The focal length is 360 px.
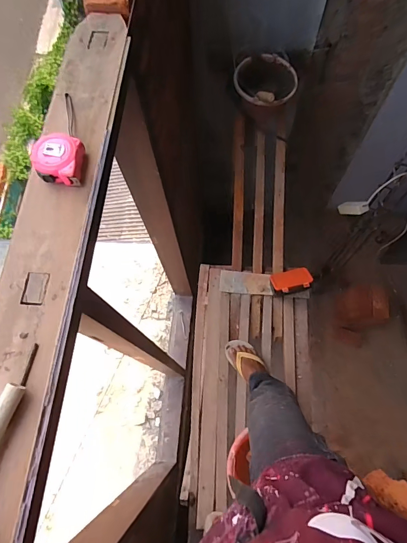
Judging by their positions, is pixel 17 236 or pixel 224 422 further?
pixel 224 422

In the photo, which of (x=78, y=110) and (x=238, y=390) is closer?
(x=78, y=110)

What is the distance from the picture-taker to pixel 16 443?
19.85 inches

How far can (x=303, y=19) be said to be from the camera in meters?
1.67

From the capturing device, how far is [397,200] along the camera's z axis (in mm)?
1662

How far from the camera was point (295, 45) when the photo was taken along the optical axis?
178.1cm

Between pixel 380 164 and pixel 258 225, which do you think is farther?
pixel 380 164

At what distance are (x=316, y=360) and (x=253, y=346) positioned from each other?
156.3 centimetres

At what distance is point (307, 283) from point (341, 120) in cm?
138.9

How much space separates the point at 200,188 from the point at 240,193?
90.4 cm

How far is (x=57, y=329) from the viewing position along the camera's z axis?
1.845 feet

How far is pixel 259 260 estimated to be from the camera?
1.53 m

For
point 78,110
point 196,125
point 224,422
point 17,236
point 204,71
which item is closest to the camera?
point 17,236

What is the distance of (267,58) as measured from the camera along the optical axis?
1541mm

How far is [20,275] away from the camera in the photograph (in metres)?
0.59

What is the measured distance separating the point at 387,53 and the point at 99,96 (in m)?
1.67

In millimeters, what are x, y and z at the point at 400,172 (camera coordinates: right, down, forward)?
(834, -421, 1533)

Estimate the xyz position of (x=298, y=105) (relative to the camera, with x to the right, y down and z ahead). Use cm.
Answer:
(56.9, -99.0, 216.3)

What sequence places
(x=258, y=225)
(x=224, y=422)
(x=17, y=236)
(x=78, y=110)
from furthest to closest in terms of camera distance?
(x=258, y=225)
(x=224, y=422)
(x=78, y=110)
(x=17, y=236)

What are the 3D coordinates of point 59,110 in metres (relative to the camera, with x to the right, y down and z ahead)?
(-0.278, -0.313, 0.701)

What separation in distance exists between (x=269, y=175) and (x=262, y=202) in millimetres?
143

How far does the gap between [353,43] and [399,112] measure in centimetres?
56.7

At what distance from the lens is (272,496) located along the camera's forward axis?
45.4 cm
